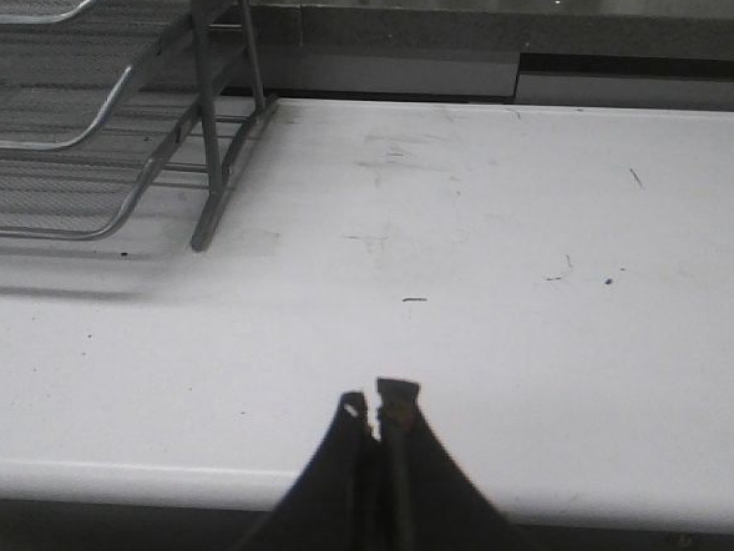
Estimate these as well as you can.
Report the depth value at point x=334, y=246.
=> The depth is 437 mm.
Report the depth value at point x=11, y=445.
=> The depth is 292 mm.
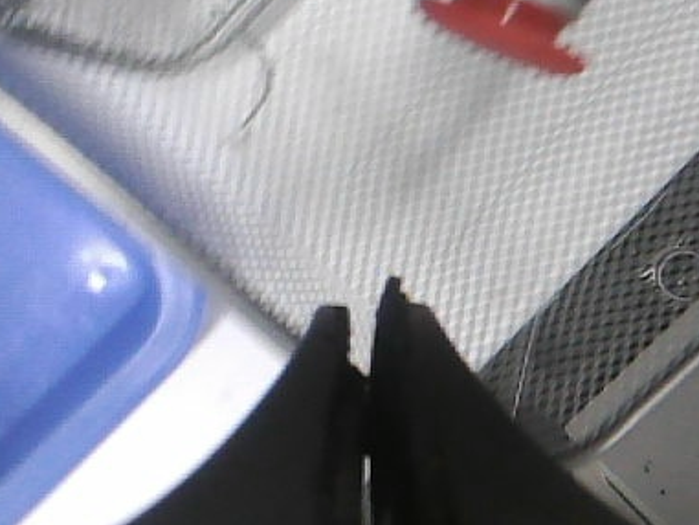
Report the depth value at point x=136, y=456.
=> The depth is 315 mm.
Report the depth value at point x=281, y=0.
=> The depth is 283 mm.
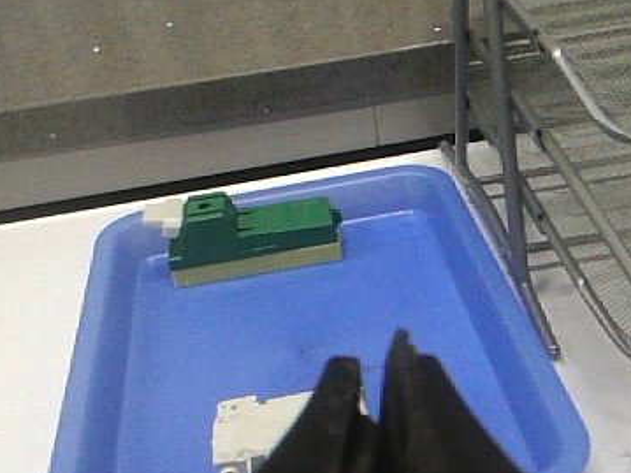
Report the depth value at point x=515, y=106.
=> The depth is 483 mm.
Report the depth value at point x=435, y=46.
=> The depth is 678 mm.
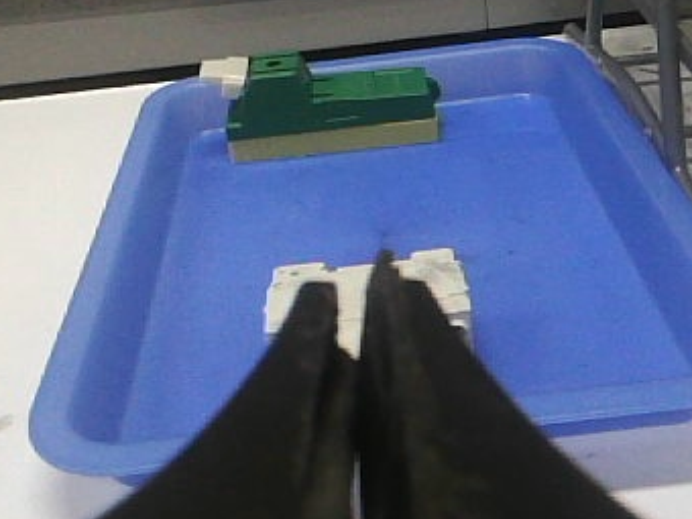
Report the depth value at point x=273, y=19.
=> The depth is 659 mm.
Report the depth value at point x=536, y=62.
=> The depth is 576 mm.
